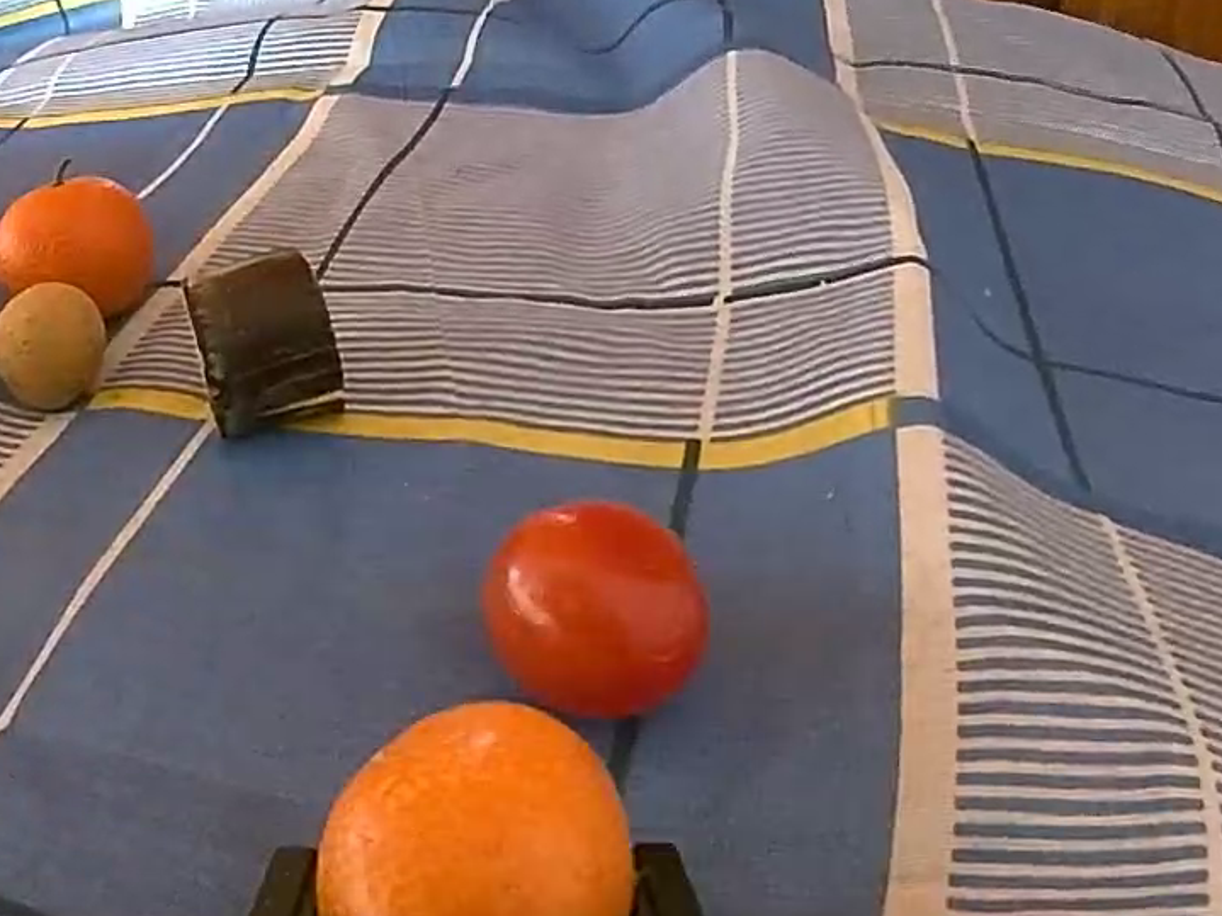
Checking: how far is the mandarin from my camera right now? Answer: Roughly 8.3 inches.
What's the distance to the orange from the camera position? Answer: Roughly 3.8 inches.
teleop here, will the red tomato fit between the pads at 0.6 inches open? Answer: No.
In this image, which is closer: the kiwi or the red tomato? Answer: The red tomato.
